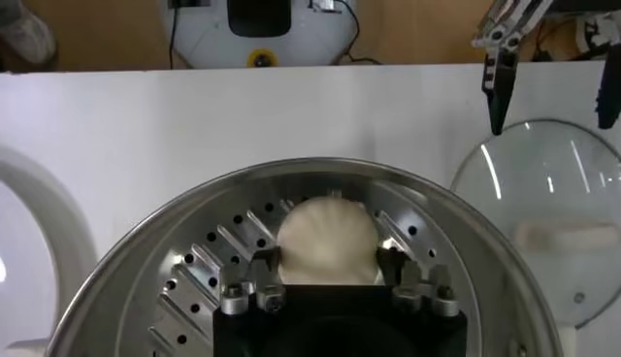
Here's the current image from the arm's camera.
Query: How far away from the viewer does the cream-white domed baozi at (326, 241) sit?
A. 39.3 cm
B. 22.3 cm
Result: B. 22.3 cm
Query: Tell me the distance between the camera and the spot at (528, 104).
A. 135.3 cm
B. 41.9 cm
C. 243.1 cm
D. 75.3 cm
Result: B. 41.9 cm
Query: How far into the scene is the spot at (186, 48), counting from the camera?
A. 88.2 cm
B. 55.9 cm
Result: A. 88.2 cm
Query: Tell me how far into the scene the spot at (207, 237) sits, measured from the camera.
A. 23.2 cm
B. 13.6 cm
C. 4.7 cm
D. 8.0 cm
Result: A. 23.2 cm
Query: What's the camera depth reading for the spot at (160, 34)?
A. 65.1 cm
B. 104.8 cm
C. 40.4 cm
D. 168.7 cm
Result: B. 104.8 cm
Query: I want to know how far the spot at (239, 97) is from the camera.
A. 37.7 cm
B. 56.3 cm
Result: A. 37.7 cm
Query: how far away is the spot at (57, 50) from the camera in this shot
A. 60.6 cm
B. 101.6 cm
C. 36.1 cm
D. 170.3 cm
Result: B. 101.6 cm
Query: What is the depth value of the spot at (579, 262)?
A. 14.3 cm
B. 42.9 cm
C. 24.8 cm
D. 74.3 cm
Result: B. 42.9 cm
